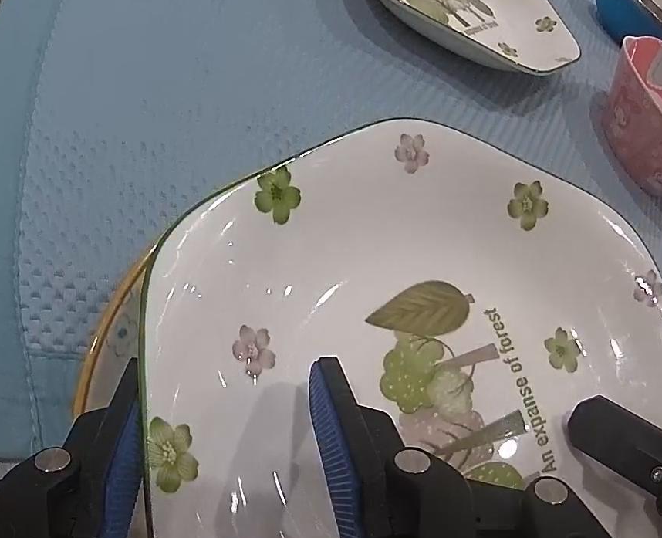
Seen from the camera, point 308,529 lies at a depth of 10.2 centimeters.
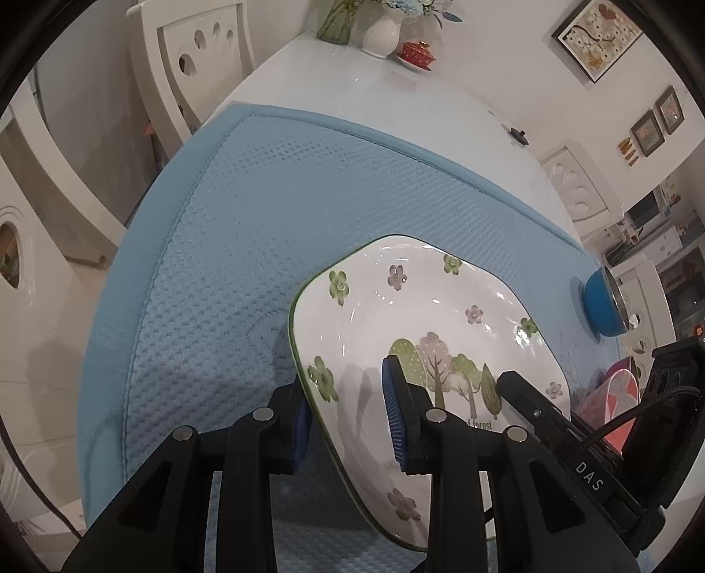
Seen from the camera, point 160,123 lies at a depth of 20.8 centimeters.
